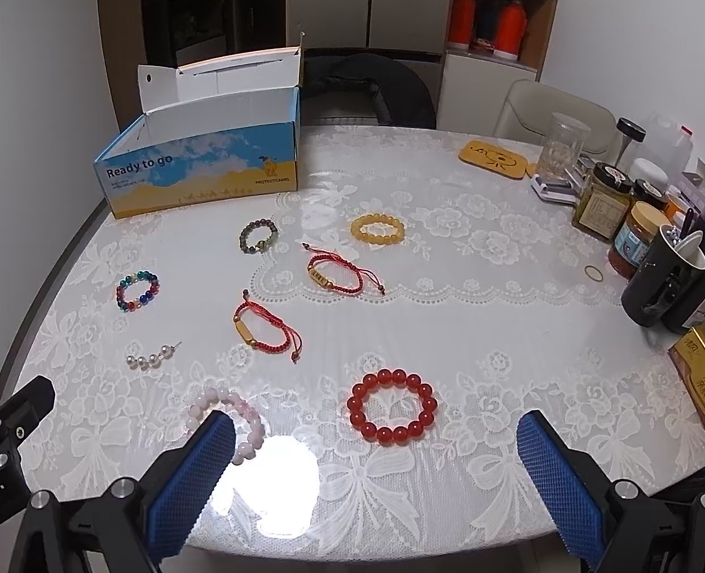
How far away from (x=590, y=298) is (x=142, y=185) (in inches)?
27.05

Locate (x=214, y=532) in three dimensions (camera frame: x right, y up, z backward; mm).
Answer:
(-115, -190, -208)

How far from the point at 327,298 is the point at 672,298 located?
0.429 meters

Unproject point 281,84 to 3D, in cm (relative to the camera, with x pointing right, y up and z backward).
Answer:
(-19.1, 52.3, -77.9)

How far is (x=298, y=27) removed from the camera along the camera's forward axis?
3.752ft

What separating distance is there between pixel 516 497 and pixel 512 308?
0.216m

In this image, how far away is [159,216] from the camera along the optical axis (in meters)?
0.501

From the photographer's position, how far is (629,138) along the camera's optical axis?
47.9cm

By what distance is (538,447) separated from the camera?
88 mm

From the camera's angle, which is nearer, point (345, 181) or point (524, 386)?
point (524, 386)

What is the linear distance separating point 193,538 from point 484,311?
14.51 inches

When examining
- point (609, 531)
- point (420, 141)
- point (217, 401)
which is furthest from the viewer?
point (420, 141)

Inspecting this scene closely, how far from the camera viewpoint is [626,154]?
1.667 feet

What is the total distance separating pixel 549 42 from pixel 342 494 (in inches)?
73.21

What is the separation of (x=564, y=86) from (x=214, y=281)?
61.93 inches

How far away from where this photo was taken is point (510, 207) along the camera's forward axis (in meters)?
0.523

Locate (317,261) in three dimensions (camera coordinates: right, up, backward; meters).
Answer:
(-0.042, 0.031, -0.420)

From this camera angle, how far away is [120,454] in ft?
0.807

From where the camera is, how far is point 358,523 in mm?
220

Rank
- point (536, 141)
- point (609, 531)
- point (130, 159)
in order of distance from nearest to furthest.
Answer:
point (609, 531) < point (130, 159) < point (536, 141)

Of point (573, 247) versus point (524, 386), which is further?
point (573, 247)

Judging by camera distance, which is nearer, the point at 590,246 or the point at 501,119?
the point at 590,246

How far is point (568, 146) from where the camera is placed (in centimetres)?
53.0
